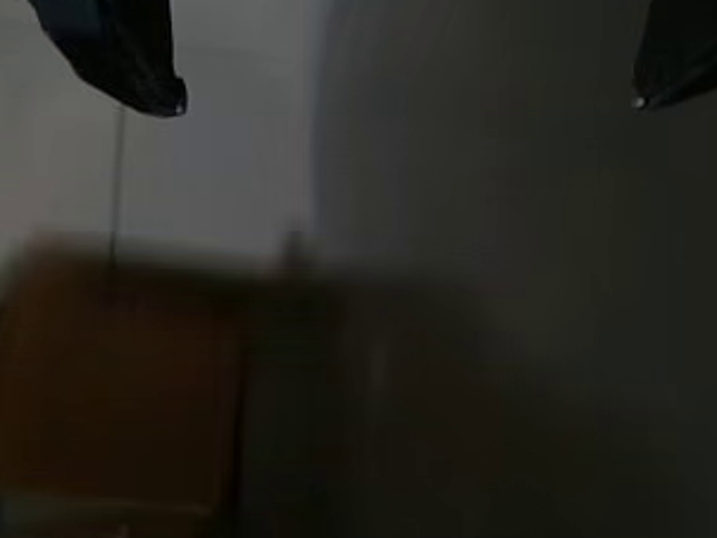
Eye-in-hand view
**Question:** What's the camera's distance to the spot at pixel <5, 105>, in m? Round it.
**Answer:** Around 0.85m.

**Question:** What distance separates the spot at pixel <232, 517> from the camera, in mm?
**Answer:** Around 869mm.

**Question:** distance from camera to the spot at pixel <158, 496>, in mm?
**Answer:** Around 852mm.

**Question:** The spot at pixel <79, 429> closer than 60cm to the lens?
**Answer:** No.

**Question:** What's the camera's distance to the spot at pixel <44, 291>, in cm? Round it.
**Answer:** Around 93cm.

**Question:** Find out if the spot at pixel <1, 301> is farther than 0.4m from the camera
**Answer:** Yes.

